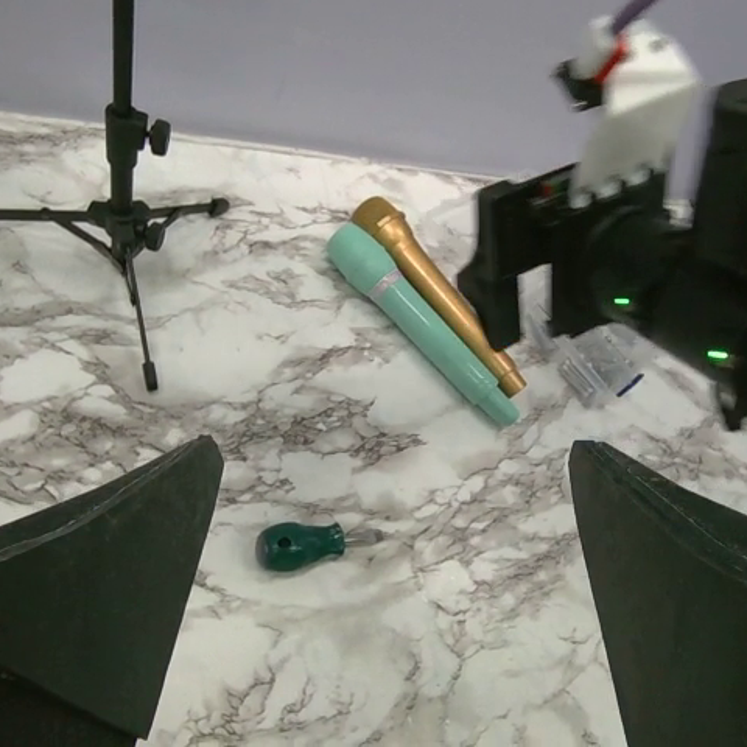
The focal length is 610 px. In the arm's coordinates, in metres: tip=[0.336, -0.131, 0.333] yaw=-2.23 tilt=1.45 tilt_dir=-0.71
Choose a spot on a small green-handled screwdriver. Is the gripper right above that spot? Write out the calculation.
Small green-handled screwdriver: pixel (290, 545)
Spot straight below the gripper: (220, 650)
Error right in the image ≈ 0.031 m
Error up in the image ≈ 0.063 m
Image right, in the arm's axes = (cos(yaw), sin(yaw)) = (cos(-2.23), sin(-2.23)) = (-0.612, -0.790)
Image up, in the arm's axes = (-sin(yaw), cos(yaw)) = (0.790, -0.612)
Move = error right × image right + error up × image up = 0.031 × (-0.612, -0.790) + 0.063 × (0.790, -0.612) = (0.031, -0.063) m
New position = tip + move = (0.336, -0.131) + (0.031, -0.063) = (0.367, -0.194) m
Length of the move = √(0.031² + (-0.063)²) = 0.070 m
Lined up (within 0.02 m)? 0.070 ≥ 0.02, so no
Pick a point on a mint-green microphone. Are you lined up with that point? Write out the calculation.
Mint-green microphone: pixel (366, 265)
Spot straight below the gripper: (220, 650)
Error right in the image ≈ 0.067 m
Error up in the image ≈ 0.318 m
Image right, in the arm's axes = (cos(yaw), sin(yaw)) = (cos(-2.23), sin(-2.23)) = (-0.612, -0.790)
Image up, in the arm's axes = (-sin(yaw), cos(yaw)) = (0.790, -0.612)
Move = error right × image right + error up × image up = 0.067 × (-0.612, -0.790) + 0.318 × (0.790, -0.612) = (0.210, -0.248) m
New position = tip + move = (0.336, -0.131) + (0.210, -0.248) = (0.546, -0.379) m
Length of the move = √(0.210² + (-0.248)²) = 0.325 m
Lined up (within 0.02 m)? 0.325 ≥ 0.02, so no
